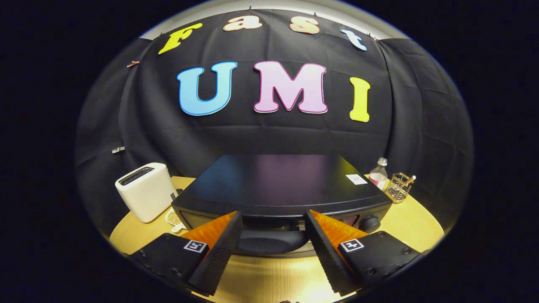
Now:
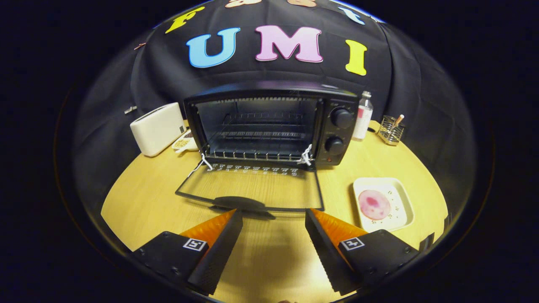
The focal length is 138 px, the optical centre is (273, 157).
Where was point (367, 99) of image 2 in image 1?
[383, 167]
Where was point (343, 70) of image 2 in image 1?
[347, 119]
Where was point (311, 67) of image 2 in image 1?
[315, 120]
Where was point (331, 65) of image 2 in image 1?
[335, 114]
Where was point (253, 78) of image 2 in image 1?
[250, 137]
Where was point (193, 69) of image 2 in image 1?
[184, 115]
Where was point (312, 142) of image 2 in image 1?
hidden
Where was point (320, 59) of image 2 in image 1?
[324, 108]
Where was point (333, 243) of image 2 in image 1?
on the gripper
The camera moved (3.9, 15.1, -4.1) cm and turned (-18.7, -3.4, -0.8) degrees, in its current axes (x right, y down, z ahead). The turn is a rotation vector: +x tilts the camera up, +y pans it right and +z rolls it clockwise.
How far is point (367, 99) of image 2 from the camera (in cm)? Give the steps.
Match in image 1: (383, 167)
Lens distortion: too large to triangulate
Depth by eye ≈ 33.3 cm
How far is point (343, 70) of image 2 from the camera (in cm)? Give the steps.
Match in image 1: (347, 119)
Lens distortion: too large to triangulate
Depth by eye ≈ 56.0 cm
